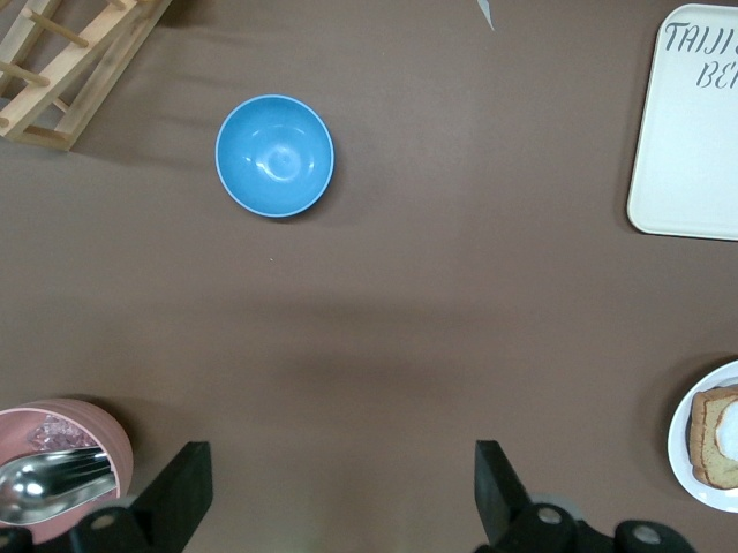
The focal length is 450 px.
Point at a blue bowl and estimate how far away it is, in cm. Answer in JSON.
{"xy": [272, 144], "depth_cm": 53.3}
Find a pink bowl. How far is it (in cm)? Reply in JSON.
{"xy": [19, 421], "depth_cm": 57.4}
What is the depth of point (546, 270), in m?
0.573
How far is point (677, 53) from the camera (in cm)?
52.4
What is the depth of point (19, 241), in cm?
57.2
